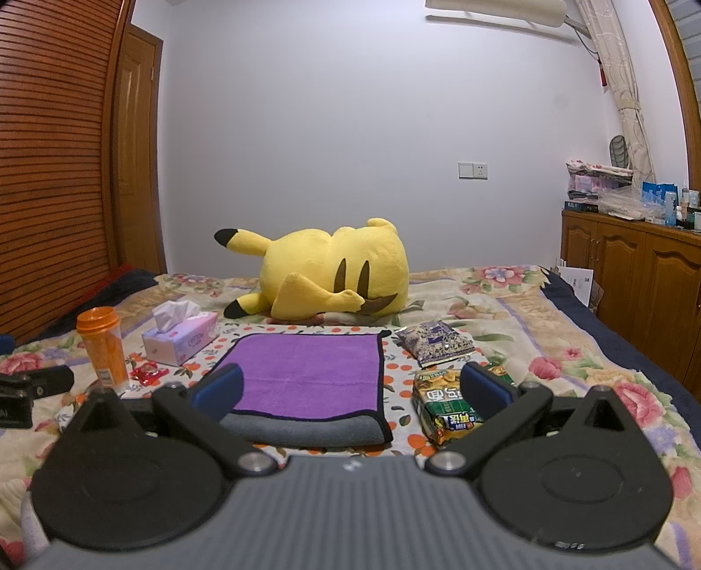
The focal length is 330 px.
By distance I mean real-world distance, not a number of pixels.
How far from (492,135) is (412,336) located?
1599 mm

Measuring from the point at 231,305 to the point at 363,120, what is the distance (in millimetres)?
1366

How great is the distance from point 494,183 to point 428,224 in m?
0.473

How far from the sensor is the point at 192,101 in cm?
175.7

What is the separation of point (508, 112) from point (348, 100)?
38.00 inches

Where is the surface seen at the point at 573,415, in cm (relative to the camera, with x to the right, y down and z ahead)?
(5.6, 3.3, 6.4)

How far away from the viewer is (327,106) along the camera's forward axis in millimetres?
1715

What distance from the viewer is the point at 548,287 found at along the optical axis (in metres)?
0.938

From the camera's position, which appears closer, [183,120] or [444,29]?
[444,29]

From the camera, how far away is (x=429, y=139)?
5.606 ft

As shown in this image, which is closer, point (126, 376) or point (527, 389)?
point (527, 389)

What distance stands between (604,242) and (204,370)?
1734 millimetres

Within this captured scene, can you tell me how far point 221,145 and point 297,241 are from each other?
4.644 feet

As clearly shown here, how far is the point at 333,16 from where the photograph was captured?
1.544 meters

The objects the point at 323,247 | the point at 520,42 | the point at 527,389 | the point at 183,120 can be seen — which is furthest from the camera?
the point at 183,120

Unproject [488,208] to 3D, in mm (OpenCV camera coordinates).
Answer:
(809, -449, 1766)

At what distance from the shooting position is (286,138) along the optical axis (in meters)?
1.783

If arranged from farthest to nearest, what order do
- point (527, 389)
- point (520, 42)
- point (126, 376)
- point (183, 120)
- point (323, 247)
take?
point (183, 120) → point (520, 42) → point (323, 247) → point (126, 376) → point (527, 389)

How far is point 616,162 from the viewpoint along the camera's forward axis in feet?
4.817

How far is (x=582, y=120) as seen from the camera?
151.9cm

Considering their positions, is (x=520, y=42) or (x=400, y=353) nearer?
(x=400, y=353)

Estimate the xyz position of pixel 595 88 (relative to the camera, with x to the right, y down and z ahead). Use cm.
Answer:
(164.2, -132.8, 143.0)

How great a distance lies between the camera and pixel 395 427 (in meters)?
0.389
